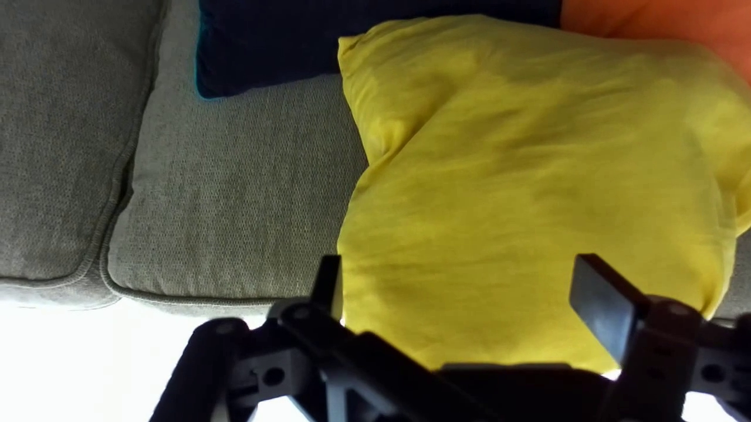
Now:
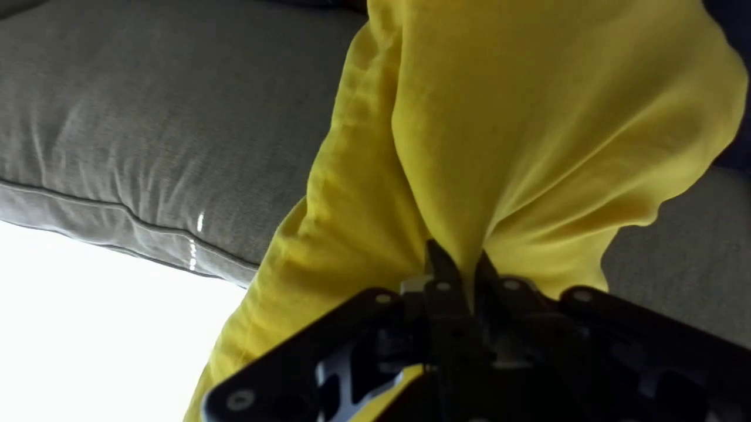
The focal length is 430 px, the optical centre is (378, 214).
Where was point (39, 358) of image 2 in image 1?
out of view
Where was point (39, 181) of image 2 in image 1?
out of view
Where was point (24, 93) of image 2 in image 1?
out of view
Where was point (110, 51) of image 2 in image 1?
out of view
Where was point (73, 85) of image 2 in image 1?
out of view
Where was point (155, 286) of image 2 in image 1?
out of view
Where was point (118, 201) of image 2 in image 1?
out of view
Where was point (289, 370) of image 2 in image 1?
on the gripper
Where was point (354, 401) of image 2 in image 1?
on the gripper
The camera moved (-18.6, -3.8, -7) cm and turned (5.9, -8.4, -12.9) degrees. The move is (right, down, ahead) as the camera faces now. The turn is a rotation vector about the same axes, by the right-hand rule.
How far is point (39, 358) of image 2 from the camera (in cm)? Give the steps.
Same point in image 1: out of view, so can't triangulate
Estimated depth: about 73.9 cm
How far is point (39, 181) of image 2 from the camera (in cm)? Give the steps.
Same point in image 1: out of view, so can't triangulate
Estimated depth: about 61.2 cm
